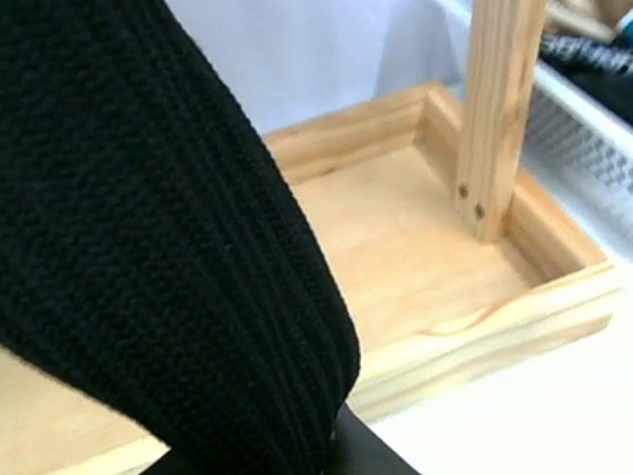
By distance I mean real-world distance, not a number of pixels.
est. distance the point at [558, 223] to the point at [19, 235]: 41 centimeters.
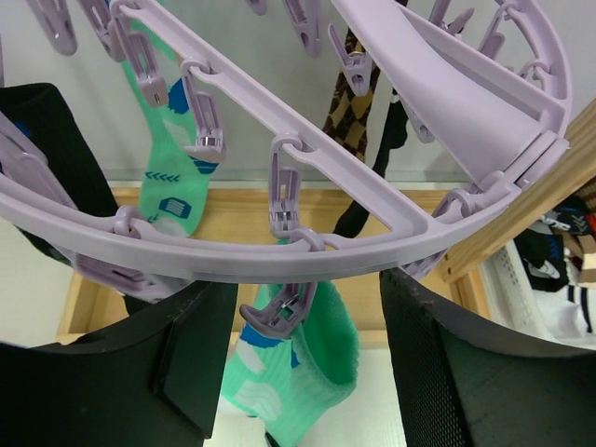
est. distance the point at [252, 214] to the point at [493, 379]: 56 centimeters.
